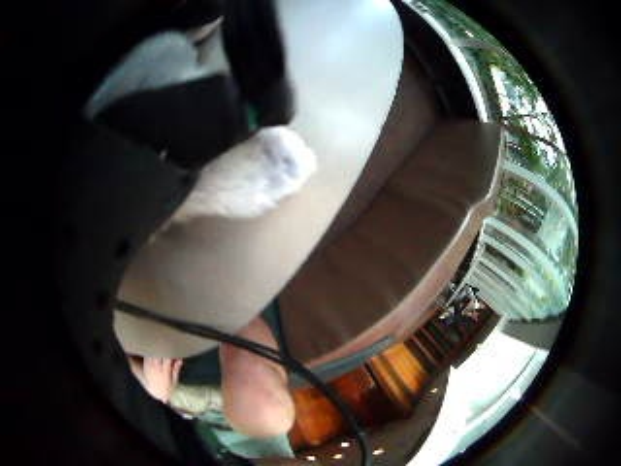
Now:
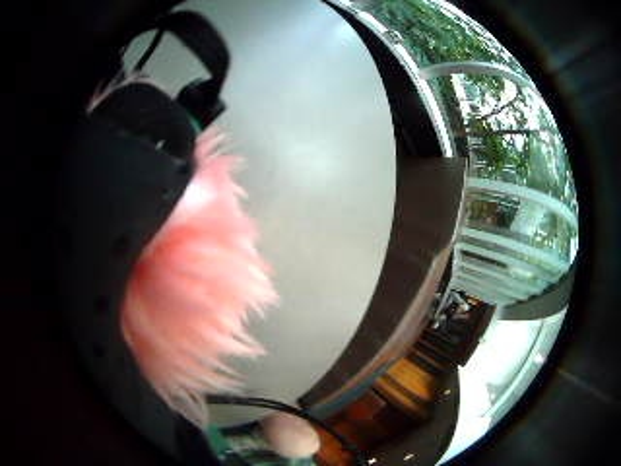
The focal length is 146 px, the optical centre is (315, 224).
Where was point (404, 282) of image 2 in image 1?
[433, 229]
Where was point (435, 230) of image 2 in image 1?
[471, 178]
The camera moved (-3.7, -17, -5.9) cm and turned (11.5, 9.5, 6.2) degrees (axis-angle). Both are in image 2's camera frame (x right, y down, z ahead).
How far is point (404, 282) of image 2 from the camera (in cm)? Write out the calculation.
In image 1: (433, 229)
Lens distortion: too large to triangulate
Depth: about 51.2 cm
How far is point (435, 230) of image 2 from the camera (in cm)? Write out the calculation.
In image 1: (471, 178)
Lens distortion: too large to triangulate
Depth: about 53.0 cm
